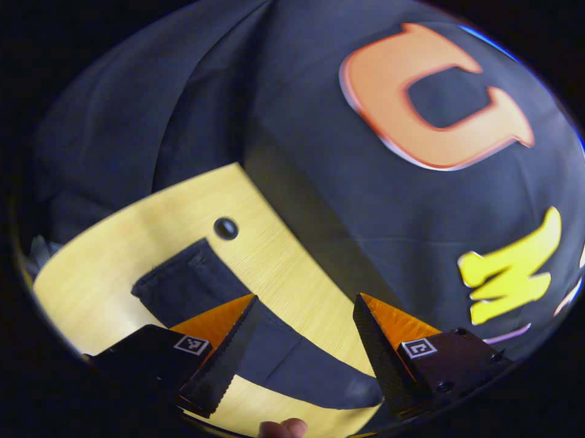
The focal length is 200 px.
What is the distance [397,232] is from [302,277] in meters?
0.271

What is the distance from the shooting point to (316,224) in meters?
0.402

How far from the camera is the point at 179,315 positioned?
24.8cm

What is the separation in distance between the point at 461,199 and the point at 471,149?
93 mm

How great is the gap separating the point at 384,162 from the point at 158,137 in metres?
0.556

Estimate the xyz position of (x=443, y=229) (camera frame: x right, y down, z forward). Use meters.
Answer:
(0.247, 0.020, 0.252)

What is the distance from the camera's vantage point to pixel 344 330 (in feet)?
1.532

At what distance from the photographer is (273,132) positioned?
325mm

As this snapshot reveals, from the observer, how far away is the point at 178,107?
1.148ft

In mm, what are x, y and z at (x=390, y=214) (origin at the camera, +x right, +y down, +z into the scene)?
(163, -9, 294)

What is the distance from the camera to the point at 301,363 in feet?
1.124

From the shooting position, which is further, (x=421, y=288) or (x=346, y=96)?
(x=421, y=288)

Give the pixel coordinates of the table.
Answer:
(108, 267)

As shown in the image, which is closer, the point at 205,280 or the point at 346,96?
the point at 346,96

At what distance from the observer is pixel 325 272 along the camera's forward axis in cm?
50.8

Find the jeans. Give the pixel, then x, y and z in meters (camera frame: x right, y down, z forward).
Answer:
(192, 286), at (-0.179, 0.132, 0.291)

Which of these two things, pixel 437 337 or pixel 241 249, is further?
pixel 241 249

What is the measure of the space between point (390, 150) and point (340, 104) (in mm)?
113

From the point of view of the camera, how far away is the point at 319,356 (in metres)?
0.372
